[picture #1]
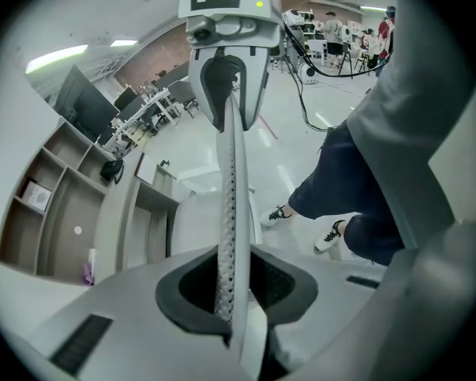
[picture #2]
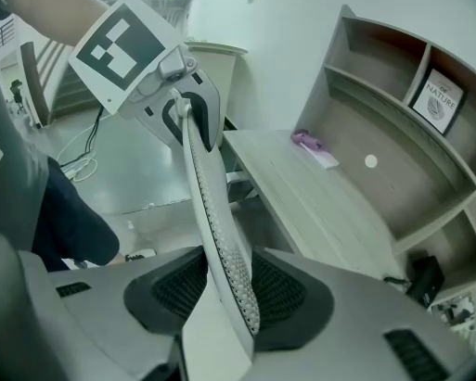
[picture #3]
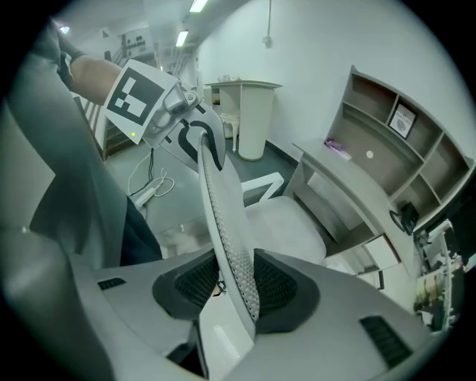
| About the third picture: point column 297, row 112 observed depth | 87.3 centimeters. |
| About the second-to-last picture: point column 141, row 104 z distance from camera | 11.6 centimeters. |
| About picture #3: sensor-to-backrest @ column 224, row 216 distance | 11.4 centimeters. |
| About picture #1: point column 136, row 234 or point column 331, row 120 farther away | Point column 331, row 120. |
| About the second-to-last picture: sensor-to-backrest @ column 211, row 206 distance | 11.4 centimeters. |
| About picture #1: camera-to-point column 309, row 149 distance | 107.2 centimeters. |
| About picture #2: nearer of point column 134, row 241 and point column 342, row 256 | Point column 342, row 256. |
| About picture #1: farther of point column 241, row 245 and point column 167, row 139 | Point column 167, row 139. |
